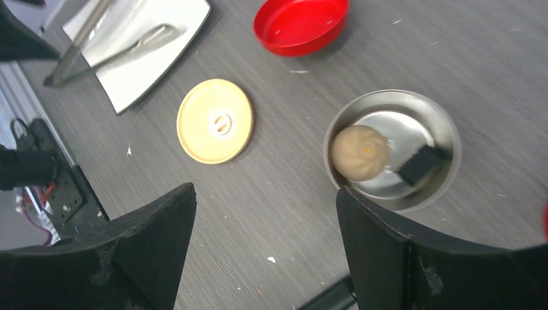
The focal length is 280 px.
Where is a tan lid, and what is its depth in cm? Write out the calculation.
Location: (216, 112)
Edges: (205, 162), (224, 80)
Size in pixels = sqrt((224 - 205)**2 + (162 - 80)**2) = 84 px
Actual size ~ 11.4 cm
Distance from the camera = focal length * actual size / size in pixels = 280 * 11.4 / 84 = 38.0 cm
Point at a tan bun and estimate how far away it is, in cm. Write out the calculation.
Location: (360, 151)
Edges: (331, 153), (389, 153)
Size in pixels = 389 - 331 = 58 px
Actual size ~ 5.8 cm
Distance from the camera = focal length * actual size / size in pixels = 280 * 5.8 / 58 = 28.0 cm
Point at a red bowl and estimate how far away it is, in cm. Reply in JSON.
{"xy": [297, 25], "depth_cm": 35.2}
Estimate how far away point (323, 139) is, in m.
0.341
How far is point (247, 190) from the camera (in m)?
0.372
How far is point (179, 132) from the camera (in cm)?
39.3
